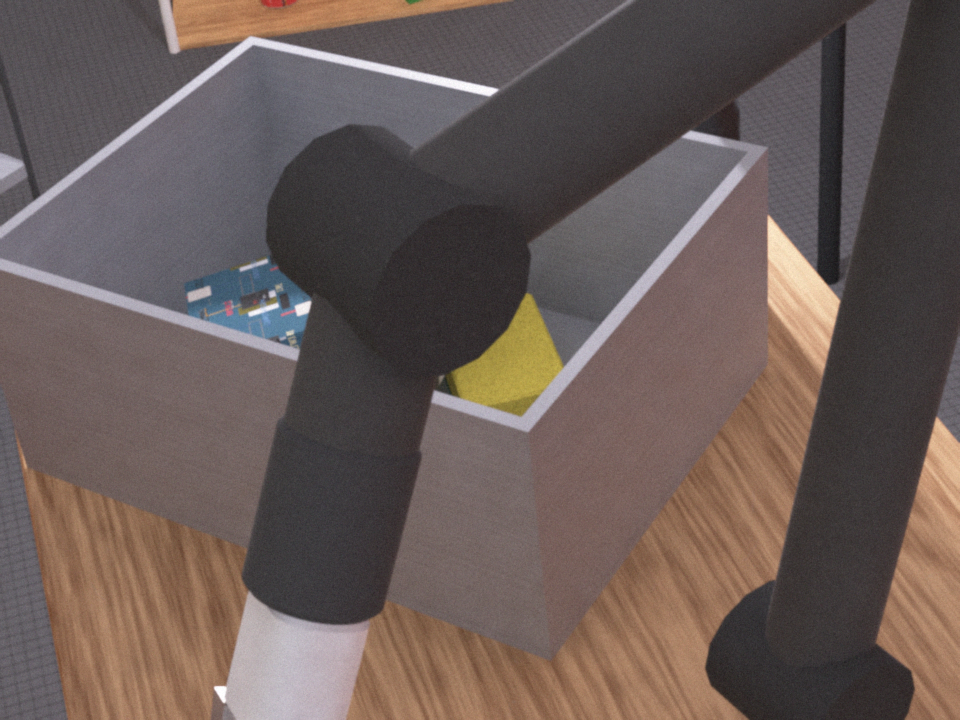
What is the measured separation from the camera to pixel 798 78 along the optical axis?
9.196ft

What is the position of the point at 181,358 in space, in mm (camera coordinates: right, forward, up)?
(-173, 1091, 1)

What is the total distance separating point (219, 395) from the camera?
1.092 metres

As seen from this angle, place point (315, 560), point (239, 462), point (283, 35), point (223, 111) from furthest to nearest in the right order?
point (283, 35)
point (223, 111)
point (239, 462)
point (315, 560)

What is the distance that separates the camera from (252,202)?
1.384 meters

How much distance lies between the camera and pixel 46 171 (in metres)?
2.792

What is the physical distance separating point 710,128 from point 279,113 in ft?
1.052

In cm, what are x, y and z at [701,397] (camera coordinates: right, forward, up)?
(13.8, 117.4, -2.3)

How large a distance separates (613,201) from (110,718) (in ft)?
1.518

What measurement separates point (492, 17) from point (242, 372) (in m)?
2.064

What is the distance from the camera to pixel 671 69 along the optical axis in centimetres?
65.7

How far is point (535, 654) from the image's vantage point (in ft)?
3.531

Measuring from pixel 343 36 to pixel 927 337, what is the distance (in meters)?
2.362

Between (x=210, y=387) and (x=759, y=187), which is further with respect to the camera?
(x=759, y=187)

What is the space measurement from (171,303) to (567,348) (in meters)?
0.282

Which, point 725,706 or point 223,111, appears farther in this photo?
point 223,111

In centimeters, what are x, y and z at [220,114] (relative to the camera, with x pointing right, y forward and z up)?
(-18.2, 132.4, 17.2)

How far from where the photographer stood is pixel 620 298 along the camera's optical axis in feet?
4.235

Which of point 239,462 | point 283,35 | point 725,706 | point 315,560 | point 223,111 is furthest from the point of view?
point 283,35

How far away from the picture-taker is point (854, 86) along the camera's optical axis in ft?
9.086

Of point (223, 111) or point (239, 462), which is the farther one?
point (223, 111)

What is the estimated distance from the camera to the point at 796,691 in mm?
858

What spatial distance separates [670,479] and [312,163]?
54.5 centimetres
